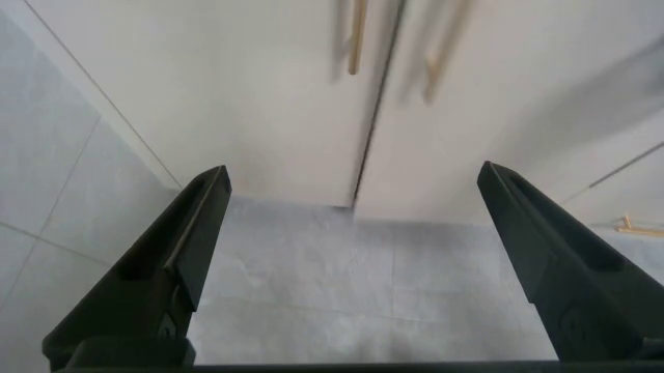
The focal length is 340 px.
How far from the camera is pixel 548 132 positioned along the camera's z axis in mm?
456

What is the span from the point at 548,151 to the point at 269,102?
41.7 cm

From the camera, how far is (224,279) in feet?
2.665

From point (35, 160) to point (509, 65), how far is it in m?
0.592

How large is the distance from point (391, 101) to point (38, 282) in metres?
0.547

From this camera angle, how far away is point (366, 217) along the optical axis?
89.1cm

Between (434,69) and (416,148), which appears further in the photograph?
(416,148)

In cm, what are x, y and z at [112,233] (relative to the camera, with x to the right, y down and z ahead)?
(-39.4, 7.8, 60.6)

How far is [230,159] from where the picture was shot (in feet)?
2.019

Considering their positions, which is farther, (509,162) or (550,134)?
(509,162)

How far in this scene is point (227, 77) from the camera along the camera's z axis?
1.390 ft

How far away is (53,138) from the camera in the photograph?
1.482 feet

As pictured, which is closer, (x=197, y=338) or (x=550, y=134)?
(x=550, y=134)

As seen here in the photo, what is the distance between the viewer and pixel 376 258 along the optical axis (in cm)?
84.7

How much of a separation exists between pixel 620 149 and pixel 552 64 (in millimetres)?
226

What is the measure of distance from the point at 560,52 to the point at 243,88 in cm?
36.6

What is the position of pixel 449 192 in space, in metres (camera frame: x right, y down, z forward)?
(0.233, 0.003, 0.649)

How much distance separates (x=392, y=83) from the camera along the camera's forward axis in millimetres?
407

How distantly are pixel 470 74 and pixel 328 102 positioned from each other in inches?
6.99

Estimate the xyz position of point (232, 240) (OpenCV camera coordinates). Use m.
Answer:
(-0.244, 0.127, 0.850)

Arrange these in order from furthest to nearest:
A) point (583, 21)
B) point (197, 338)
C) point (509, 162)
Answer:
point (197, 338)
point (509, 162)
point (583, 21)

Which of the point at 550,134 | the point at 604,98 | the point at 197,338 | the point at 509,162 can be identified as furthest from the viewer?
the point at 197,338

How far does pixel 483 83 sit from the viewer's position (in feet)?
1.283
